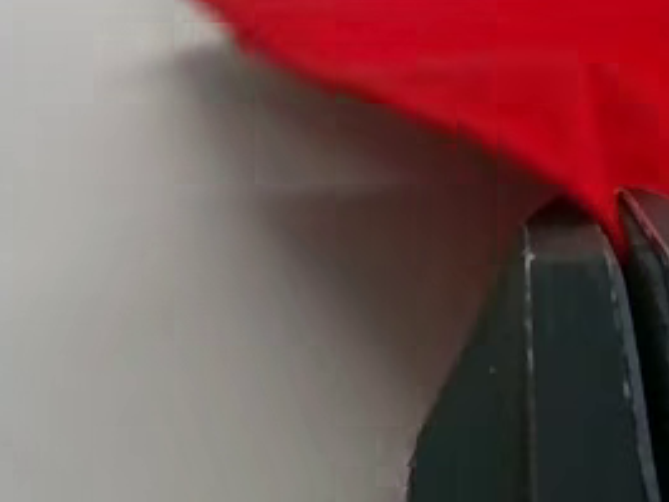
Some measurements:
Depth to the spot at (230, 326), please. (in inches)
4.5 in.
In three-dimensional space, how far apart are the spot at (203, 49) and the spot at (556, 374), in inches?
3.3 in.
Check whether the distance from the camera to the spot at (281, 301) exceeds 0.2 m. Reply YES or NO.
NO.
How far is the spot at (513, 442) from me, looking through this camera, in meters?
0.062 m.
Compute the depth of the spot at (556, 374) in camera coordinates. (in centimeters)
6.3 cm.
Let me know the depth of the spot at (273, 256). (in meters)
0.118 m.
